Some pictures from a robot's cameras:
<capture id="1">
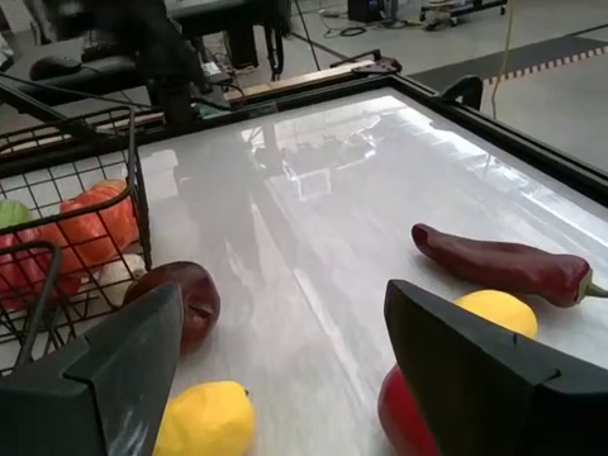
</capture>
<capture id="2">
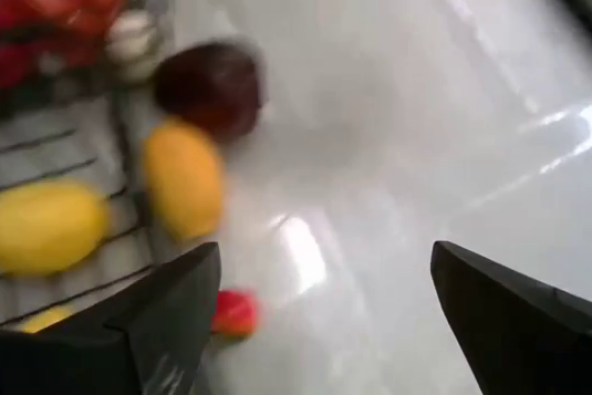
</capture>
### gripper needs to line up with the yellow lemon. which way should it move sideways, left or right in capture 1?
right

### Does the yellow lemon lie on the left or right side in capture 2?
left

